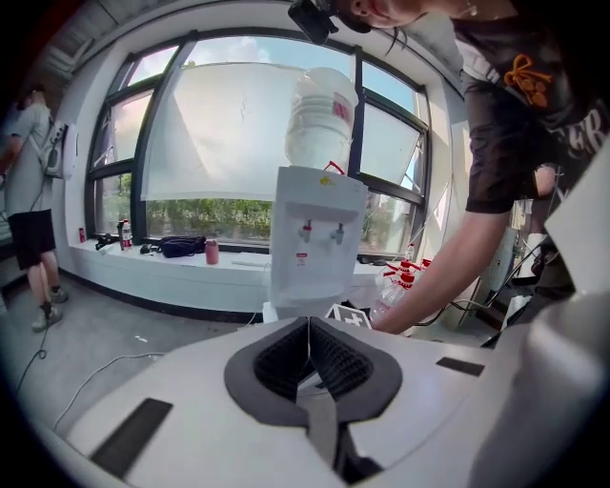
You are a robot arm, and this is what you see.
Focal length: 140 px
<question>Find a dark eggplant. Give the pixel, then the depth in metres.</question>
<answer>I don't see any dark eggplant in this image.</answer>
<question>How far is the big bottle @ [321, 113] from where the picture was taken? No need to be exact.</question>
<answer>0.38 m</answer>
